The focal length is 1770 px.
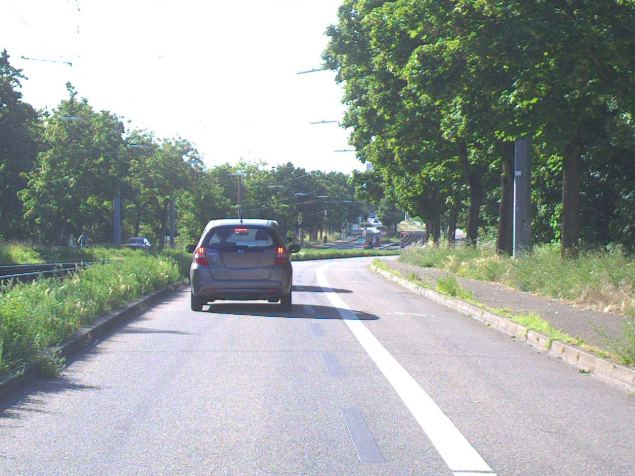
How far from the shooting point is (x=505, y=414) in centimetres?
1383

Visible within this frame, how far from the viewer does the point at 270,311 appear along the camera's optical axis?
28.5 m

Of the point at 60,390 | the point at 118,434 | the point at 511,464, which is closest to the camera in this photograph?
the point at 511,464

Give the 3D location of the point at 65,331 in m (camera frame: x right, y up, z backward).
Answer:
(-2.70, -1.00, -18.95)

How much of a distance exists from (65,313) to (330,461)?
918 cm

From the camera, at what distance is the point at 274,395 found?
1498 cm

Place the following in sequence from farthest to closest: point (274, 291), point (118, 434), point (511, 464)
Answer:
point (274, 291), point (118, 434), point (511, 464)

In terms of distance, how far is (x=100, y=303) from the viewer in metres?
23.1

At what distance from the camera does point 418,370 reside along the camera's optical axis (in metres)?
17.8

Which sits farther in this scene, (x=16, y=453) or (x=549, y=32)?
(x=549, y=32)

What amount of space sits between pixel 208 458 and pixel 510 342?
12.2 m

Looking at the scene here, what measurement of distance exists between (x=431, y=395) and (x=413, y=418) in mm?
1910

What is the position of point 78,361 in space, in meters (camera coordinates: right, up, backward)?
(-2.26, -1.16, -16.70)

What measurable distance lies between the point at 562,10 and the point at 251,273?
20.7ft

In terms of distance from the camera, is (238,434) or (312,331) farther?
(312,331)

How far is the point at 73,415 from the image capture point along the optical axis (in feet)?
44.0

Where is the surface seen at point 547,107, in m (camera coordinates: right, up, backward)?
(4.50, 2.53, -34.81)

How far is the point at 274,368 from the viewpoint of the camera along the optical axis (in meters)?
17.7

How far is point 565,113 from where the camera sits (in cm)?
3436

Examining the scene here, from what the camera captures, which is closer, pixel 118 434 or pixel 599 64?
pixel 118 434

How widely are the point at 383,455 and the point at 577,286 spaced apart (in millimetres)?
21423

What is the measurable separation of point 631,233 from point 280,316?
92.5 ft

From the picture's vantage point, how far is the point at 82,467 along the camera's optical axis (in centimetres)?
1059
